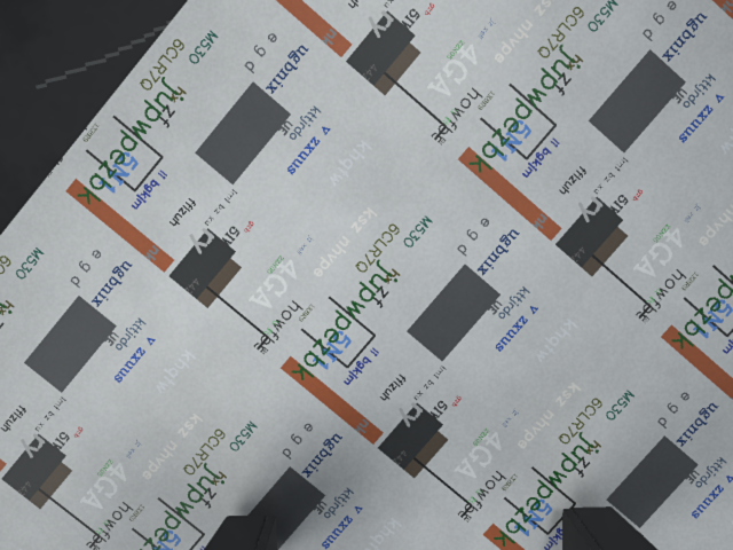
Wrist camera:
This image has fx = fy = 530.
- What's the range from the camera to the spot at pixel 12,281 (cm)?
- 11.6 cm
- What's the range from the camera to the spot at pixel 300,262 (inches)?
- 4.6 in
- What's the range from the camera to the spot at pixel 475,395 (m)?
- 0.119 m
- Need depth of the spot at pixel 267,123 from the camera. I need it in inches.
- 4.5 in
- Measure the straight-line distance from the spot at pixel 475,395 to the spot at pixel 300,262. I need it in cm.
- 4.9 cm
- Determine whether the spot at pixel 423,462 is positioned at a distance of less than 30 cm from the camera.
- yep
